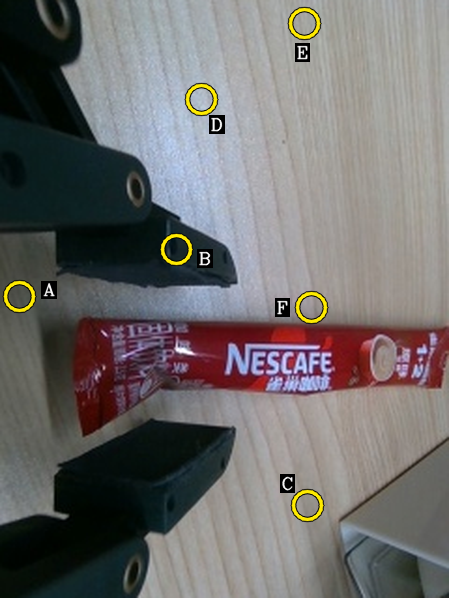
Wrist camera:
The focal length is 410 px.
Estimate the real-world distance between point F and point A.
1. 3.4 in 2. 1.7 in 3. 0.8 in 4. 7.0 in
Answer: 1
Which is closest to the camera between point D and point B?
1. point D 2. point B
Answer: 2
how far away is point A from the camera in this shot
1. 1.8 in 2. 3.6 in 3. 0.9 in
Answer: 2
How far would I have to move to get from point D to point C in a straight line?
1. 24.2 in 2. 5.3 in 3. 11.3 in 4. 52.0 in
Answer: 2
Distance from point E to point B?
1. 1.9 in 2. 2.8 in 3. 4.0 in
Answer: 3
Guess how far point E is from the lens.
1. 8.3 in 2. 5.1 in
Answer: 2
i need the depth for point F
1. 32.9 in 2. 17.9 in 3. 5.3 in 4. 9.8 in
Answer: 3
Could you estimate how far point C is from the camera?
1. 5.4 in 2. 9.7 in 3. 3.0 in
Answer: 1
